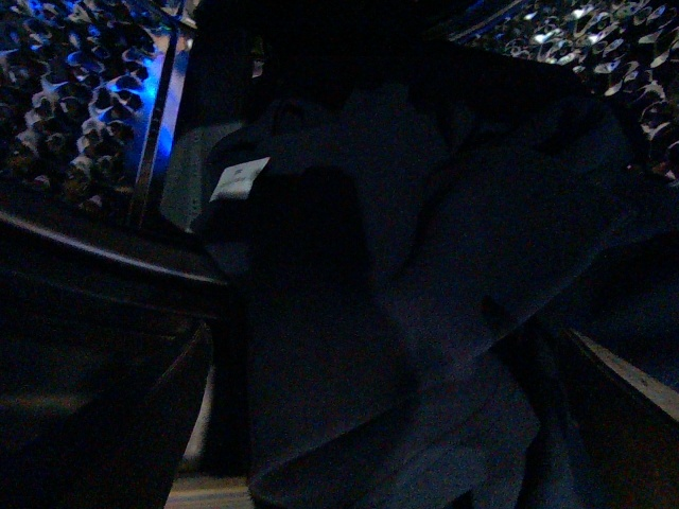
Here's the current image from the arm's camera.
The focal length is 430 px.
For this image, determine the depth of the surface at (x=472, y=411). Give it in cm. 14.0 centimeters
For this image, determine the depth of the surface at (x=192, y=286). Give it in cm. 18.7 centimeters
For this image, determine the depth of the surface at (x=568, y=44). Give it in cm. 38.1 centimeters
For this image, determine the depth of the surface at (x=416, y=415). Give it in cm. 13.5 centimeters
